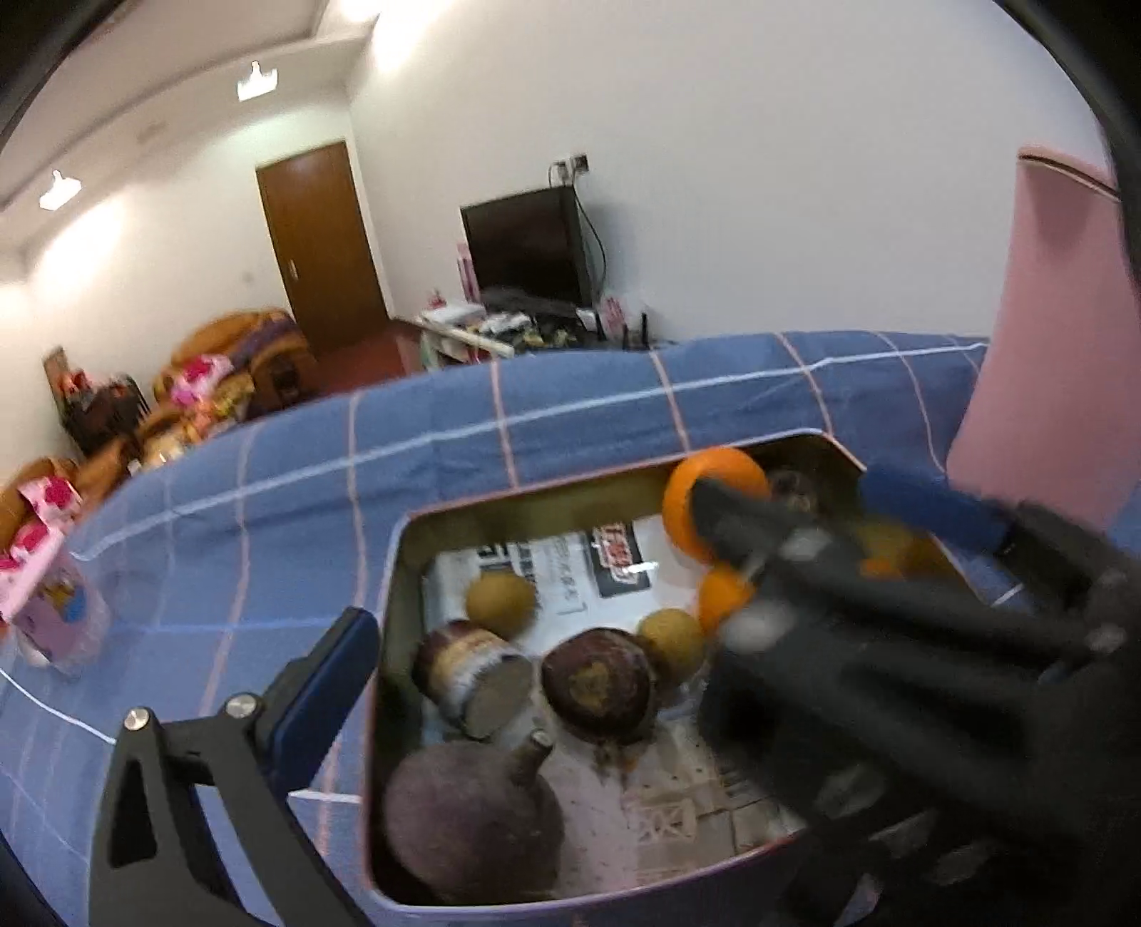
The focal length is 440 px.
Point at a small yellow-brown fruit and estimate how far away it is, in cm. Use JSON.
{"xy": [500, 600], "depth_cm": 16.2}
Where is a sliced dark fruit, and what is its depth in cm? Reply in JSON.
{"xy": [473, 689], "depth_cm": 12.5}
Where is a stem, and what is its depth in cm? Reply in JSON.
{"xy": [531, 756], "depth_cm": 8.9}
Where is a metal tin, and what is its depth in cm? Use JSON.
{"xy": [399, 570], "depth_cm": 16.2}
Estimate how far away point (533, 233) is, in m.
1.401
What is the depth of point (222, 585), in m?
0.211
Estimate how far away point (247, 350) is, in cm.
259.5
